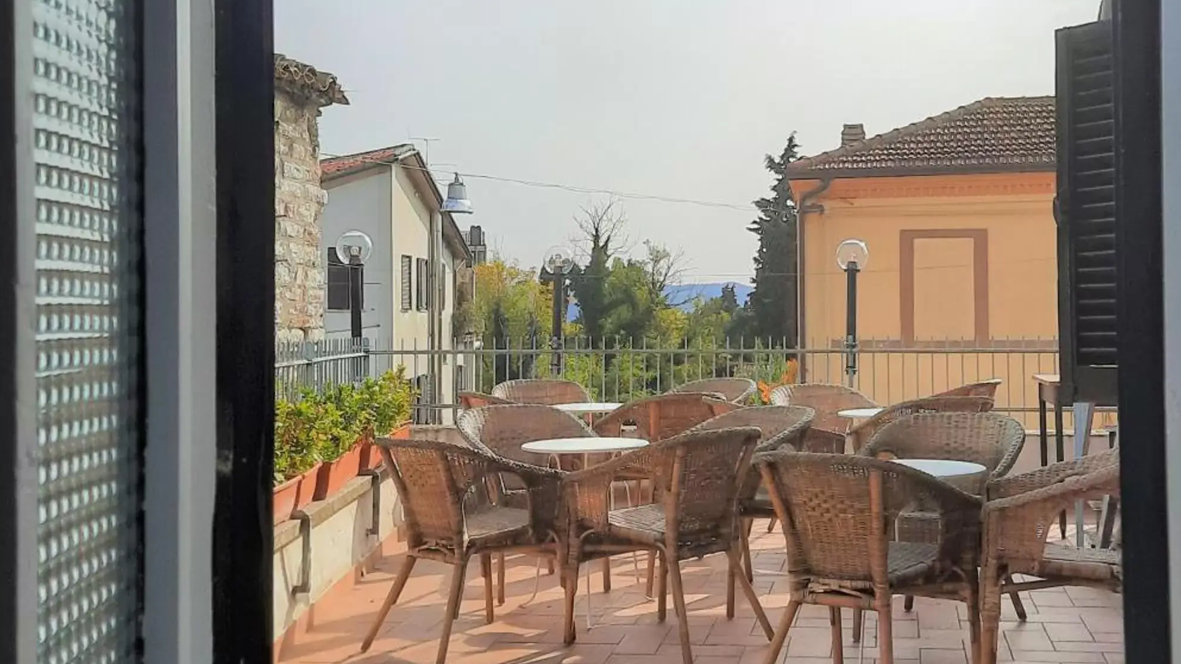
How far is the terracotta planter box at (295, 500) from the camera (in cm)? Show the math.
Opposite edges: (316, 465), (274, 527)
Physical size ≈ 29.3 cm
Apparent size = √((316 - 274)² + (527 - 465)²) = 75 px
Focal length ≈ 1300 px
Distance = focal length · physical size / apparent size = 1300 · 29.3 / 75 = 507.9 cm
